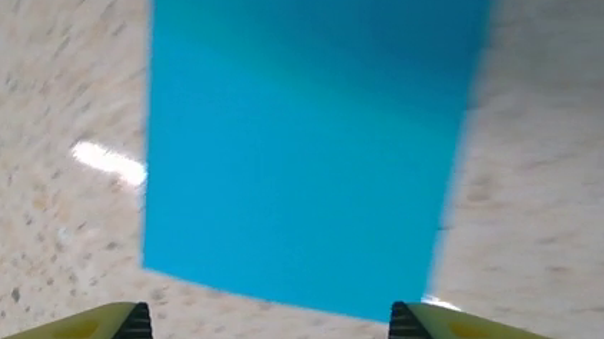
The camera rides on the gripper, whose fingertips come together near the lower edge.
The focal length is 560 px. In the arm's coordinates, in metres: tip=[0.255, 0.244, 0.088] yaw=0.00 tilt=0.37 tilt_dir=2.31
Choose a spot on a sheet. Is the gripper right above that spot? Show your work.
Sheet: pixel (325, 45)
Where the gripper would land: (337, 187)
Error right in the picture ≈ -0.004 m
Error up in the picture ≈ 0.042 m
Picture right, in the arm's axes = (cos(yaw), sin(yaw)) = (cos(0.00), sin(0.00)) = (1.000, 0.000)
Picture up, in the arm's axes = (-sin(yaw), cos(yaw)) = (0.000, 1.000)
Move = error right * picture right + error up * picture up = -0.004 * (1.000, 0.000) + 0.042 * (0.000, 1.000) = (-0.004, 0.042) m
Goal = tip + move = (0.255, 0.244) + (-0.004, 0.042) = (0.251, 0.286) m
Length of the move = sqrt((-0.004)^2 + 0.042^2) = 0.042 m
Lined up (within 0.02 m)? 0.042 >= 0.02, so no
